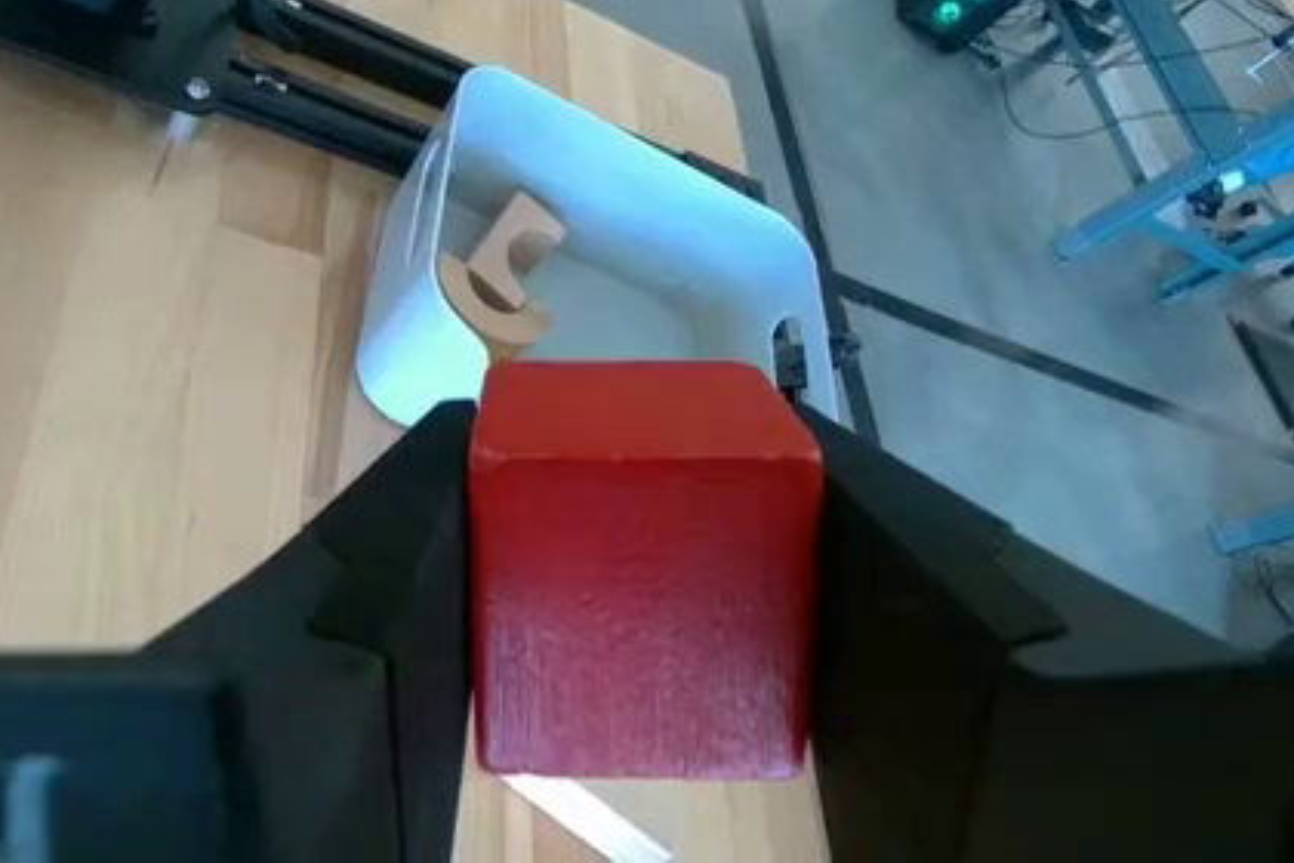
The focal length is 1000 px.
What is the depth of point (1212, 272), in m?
3.268
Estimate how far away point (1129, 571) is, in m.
2.312
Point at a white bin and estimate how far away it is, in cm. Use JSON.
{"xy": [679, 275], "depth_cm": 50.7}
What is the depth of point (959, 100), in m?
3.216
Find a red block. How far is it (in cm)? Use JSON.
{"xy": [645, 460], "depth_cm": 8.3}
